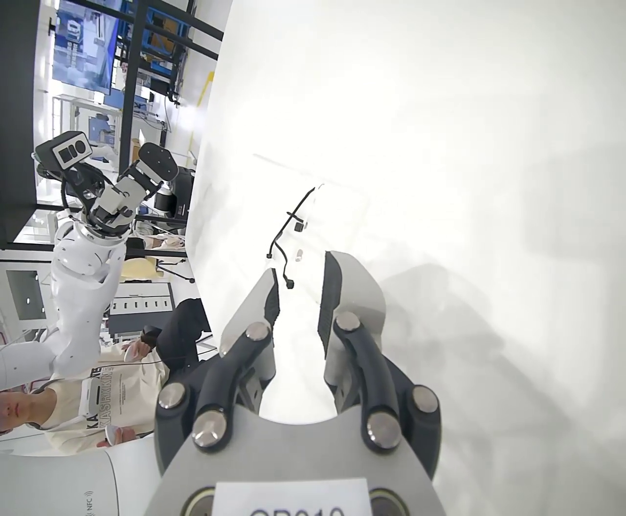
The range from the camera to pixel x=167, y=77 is 345.3 cm.
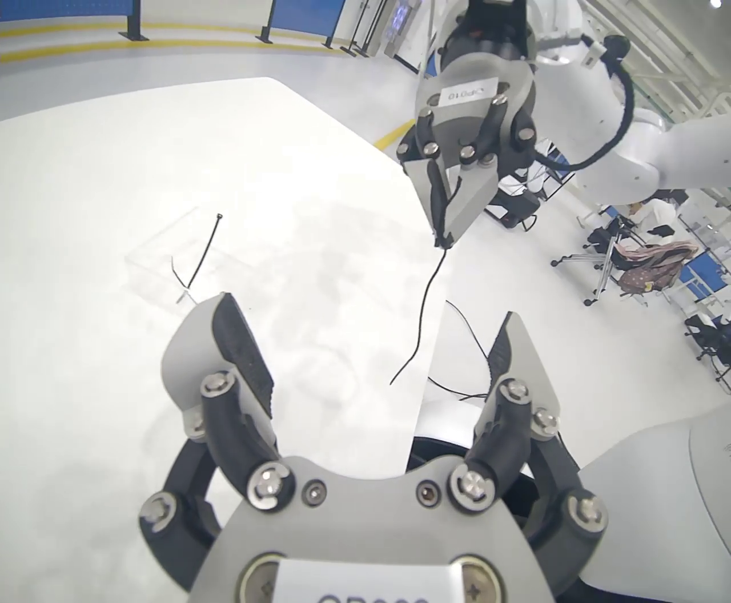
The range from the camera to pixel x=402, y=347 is 34.9 cm.
